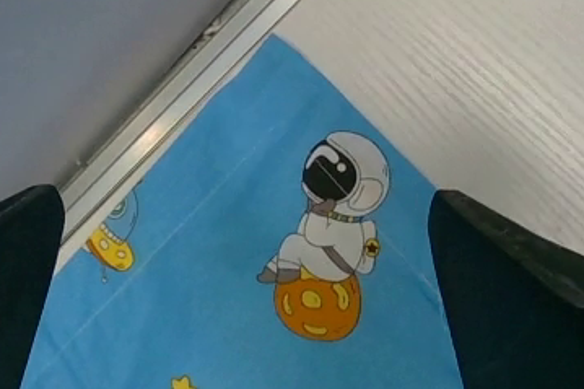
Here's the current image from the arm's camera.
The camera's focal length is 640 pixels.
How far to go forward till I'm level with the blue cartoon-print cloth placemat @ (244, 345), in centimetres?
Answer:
2.0 centimetres
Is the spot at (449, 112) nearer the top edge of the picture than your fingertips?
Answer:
yes
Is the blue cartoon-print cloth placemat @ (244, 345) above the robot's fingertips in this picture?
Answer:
no
